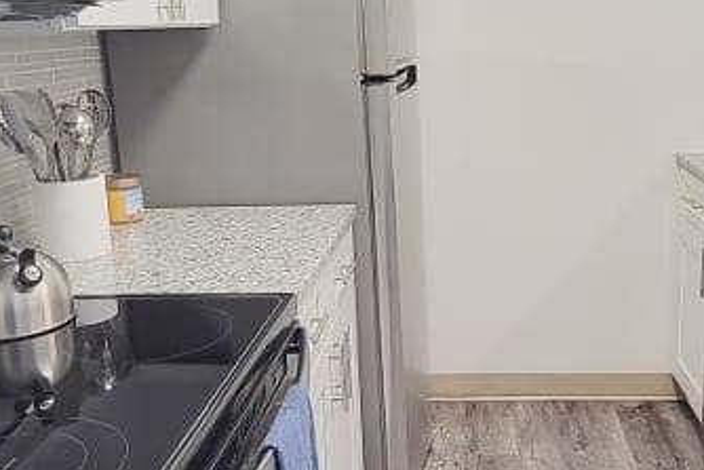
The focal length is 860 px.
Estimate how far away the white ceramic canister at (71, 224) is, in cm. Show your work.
Edges: (71, 179), (71, 264)
Physical size ~ 17.2 cm
Size in the image = 264 - 179 = 85 px
Depth = focal length * physical size / size in the image = 860 * 17.2 / 85 = 174.0 cm
